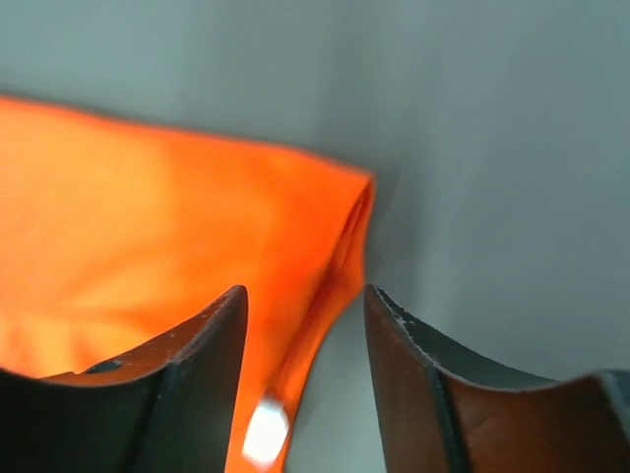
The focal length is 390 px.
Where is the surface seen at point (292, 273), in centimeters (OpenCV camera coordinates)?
(-0.9, 1.4, 16.0)

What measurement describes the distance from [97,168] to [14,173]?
43 millimetres

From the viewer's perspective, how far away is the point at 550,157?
148mm

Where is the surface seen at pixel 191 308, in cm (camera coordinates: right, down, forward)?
(-5.4, 3.0, 17.0)

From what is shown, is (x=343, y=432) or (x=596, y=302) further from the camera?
(x=343, y=432)

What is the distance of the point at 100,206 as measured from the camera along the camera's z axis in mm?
173

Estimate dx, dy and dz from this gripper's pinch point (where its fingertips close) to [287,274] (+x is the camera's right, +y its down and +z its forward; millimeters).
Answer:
(-7, -6, 11)

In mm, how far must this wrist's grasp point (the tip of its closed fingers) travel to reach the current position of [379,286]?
35

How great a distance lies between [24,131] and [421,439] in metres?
0.201

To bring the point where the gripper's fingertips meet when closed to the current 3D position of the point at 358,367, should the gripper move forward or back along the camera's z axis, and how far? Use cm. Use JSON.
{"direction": "forward", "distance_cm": 2.4}

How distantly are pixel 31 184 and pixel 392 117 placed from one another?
165mm

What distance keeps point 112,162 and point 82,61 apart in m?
0.045

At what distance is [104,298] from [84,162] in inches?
2.44

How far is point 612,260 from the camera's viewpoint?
0.498ft

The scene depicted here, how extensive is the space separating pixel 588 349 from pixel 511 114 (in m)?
0.102

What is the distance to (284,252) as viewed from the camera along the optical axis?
15.9 cm

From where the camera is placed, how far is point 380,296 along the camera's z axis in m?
0.130

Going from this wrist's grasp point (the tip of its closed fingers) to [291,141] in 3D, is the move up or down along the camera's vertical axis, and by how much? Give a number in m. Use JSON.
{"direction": "up", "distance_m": 0.061}

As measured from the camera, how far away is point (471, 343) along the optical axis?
0.164 metres

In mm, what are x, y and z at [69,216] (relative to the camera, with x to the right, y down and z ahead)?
(-112, -11, 175)

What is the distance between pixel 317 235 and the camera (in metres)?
0.156

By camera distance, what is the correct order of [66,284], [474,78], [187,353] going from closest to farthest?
[187,353] → [474,78] → [66,284]

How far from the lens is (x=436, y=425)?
67 millimetres

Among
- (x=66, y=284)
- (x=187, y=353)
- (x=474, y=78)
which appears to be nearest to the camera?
(x=187, y=353)

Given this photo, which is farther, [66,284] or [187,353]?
[66,284]

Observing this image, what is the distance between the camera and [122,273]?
17.2cm
